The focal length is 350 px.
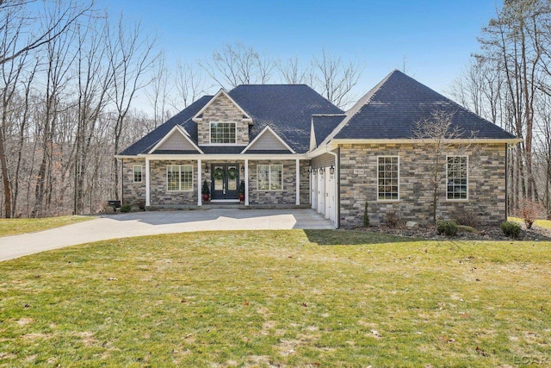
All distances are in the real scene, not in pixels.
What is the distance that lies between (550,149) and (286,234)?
22.8 m

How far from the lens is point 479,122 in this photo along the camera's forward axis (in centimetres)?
1339

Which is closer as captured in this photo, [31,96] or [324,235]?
[324,235]

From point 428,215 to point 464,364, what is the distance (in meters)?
10.0

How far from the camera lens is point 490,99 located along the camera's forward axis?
28.2 meters

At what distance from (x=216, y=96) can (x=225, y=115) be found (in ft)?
3.82

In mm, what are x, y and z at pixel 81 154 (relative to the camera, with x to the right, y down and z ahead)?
(-14694, -2216, 26484)

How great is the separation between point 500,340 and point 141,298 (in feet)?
15.5

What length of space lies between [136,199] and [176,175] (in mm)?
2775

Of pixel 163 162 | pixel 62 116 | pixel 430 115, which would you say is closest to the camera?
pixel 430 115

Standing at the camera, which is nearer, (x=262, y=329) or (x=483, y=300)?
(x=262, y=329)

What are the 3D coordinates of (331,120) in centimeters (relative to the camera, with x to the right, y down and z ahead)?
(276, -316, 1738)

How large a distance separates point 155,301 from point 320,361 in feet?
9.10

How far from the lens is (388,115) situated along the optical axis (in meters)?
13.6

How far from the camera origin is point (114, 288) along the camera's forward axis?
225 inches

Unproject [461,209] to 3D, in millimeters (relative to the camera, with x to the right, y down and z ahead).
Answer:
(6829, 946, 12820)

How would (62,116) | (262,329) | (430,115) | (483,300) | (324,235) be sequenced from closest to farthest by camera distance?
(262,329) → (483,300) → (324,235) → (430,115) → (62,116)

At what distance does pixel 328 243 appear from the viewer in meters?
9.91

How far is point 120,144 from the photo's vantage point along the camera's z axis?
114 ft

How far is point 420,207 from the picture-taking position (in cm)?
1270

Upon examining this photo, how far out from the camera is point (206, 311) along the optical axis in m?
4.73

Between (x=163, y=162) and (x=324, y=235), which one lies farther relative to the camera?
(x=163, y=162)

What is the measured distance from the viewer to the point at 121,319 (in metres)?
4.44
